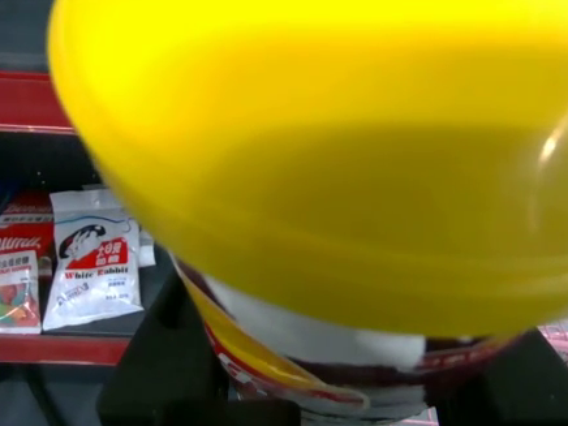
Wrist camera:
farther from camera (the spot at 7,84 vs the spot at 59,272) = the spot at 59,272
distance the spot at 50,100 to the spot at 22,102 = 0.7 in
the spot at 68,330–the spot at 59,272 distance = 3.3 in
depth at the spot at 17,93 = 11.4 in
